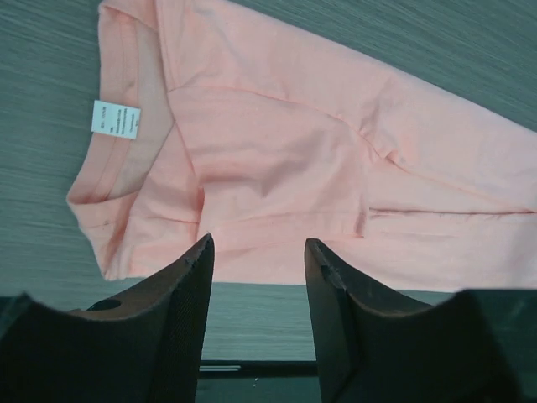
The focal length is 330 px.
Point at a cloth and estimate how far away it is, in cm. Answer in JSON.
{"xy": [280, 138], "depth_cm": 32.1}
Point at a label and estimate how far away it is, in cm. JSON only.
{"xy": [114, 119], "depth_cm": 26.2}
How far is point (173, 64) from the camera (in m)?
0.277
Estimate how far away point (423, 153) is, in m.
0.384
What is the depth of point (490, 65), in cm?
39.6
